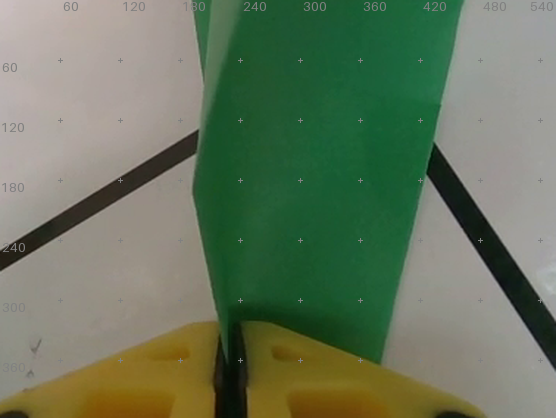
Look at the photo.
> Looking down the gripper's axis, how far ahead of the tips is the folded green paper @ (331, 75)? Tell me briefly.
Something like 2.7 centimeters.
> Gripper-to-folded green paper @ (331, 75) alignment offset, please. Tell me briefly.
Correction is 1.7 centimeters right and 3.7 centimeters up.
